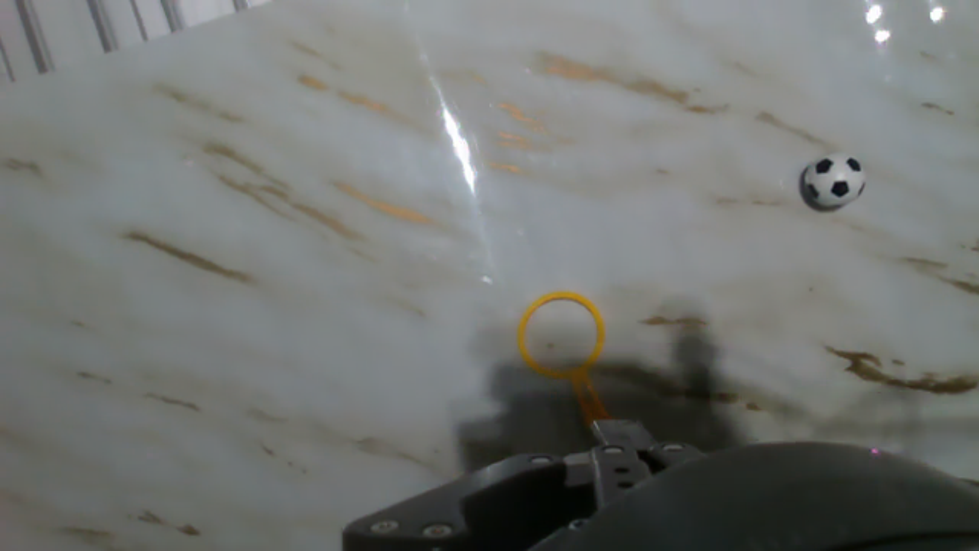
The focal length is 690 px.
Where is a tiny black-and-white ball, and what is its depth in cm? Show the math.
Position in the image: (834, 176)
Edge pixels: (822, 159), (845, 204)
Size in pixels = √((845 − 822)² + (204 − 159)²) = 51 px
Physical size ≈ 3.2 cm
Distance from the camera = focal length × physical size ÷ size in pixels = 690 × 3.2 ÷ 51 = 43.3 cm
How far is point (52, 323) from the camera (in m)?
0.457
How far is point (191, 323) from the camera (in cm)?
46.0
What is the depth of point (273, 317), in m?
0.461
